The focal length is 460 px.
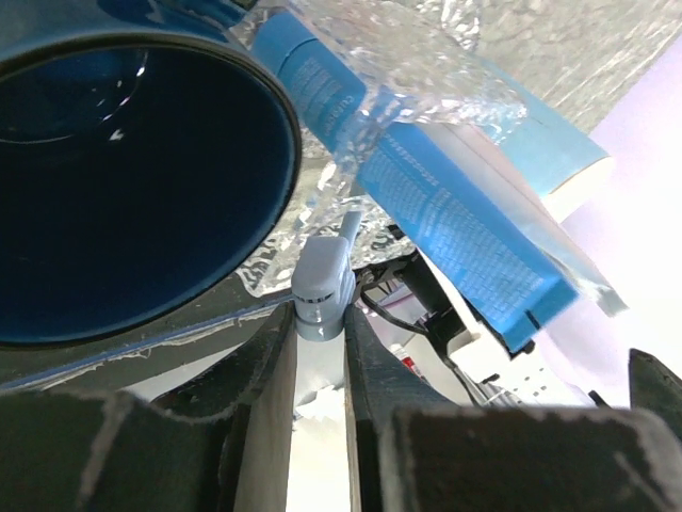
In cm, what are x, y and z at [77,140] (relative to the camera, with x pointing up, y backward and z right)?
(4.0, -15.9, -9.2)

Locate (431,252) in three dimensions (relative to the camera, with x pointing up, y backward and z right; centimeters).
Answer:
(0.1, -15.2, 3.0)

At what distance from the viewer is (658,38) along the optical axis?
48.8cm

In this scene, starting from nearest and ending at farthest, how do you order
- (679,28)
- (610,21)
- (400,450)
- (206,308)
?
(400,450)
(206,308)
(610,21)
(679,28)

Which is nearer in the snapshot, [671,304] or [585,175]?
[585,175]

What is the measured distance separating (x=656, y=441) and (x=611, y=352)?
2.437ft

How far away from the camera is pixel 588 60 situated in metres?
0.420

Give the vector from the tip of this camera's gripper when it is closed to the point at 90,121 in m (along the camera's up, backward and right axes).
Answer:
(0.065, -0.010, -0.082)

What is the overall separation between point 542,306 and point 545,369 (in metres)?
0.405

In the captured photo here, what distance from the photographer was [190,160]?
146mm

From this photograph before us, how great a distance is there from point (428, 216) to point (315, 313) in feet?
0.149

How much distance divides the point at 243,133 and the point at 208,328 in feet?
0.849

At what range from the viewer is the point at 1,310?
10.7 centimetres

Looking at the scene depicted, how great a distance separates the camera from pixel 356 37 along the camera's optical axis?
146 mm

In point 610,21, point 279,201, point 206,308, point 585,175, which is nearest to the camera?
point 279,201

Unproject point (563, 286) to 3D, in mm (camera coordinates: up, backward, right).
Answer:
(-8, -117, 57)

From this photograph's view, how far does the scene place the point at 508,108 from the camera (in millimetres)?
181

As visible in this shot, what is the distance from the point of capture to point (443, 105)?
152 mm

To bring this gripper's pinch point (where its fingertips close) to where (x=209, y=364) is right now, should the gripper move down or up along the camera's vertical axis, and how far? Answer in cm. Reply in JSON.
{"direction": "down", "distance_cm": 7.7}

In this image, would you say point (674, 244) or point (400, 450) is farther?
point (674, 244)

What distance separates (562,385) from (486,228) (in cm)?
46.3

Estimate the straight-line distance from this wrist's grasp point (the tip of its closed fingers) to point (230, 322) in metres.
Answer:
0.238

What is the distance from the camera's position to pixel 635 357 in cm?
25.1

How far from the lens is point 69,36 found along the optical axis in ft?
0.219

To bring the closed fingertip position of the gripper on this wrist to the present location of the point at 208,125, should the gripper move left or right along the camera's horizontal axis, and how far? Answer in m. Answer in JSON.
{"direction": "left", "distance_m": 0.034}

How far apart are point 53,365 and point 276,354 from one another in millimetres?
246
